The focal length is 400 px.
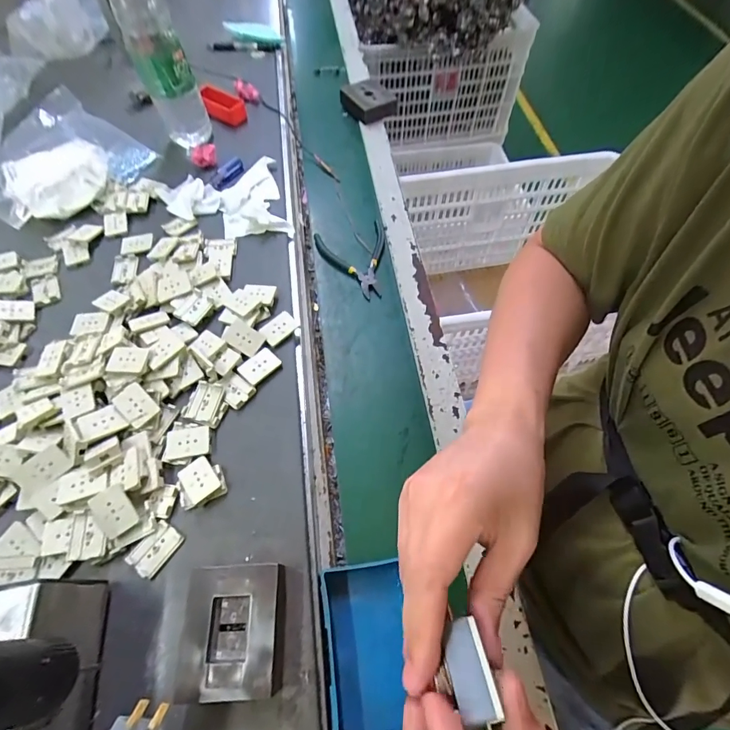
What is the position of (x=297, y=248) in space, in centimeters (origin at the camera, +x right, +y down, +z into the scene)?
(-8.7, -15.0, 52.2)

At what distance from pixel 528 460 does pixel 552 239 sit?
0.661ft

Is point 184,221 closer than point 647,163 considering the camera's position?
No

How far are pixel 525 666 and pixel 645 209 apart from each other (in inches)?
13.55

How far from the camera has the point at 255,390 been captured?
0.394 metres

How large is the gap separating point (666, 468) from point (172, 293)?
461 mm

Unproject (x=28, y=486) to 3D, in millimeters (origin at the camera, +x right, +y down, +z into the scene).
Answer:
(-283, 102, 340)

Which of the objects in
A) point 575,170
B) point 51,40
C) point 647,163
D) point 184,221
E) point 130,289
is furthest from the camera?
point 575,170

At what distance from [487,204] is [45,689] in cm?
95.4

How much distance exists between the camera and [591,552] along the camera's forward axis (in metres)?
0.324

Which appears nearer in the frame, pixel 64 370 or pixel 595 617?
pixel 595 617

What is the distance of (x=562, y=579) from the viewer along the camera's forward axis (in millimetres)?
360

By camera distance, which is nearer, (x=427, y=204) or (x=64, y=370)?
(x=64, y=370)

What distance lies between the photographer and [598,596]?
1.091 feet

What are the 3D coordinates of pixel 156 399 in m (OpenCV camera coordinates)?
(-0.197, 0.033, 0.382)

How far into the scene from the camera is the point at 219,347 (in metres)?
0.406

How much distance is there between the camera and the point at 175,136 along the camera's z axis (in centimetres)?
56.4

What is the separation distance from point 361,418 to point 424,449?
0.074 metres

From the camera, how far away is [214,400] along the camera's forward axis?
1.273 ft

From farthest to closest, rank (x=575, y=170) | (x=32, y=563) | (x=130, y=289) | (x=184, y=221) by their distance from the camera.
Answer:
(x=575, y=170), (x=184, y=221), (x=130, y=289), (x=32, y=563)

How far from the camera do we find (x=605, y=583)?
32.3 centimetres

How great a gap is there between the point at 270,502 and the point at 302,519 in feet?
0.106

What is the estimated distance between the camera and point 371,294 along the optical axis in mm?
493
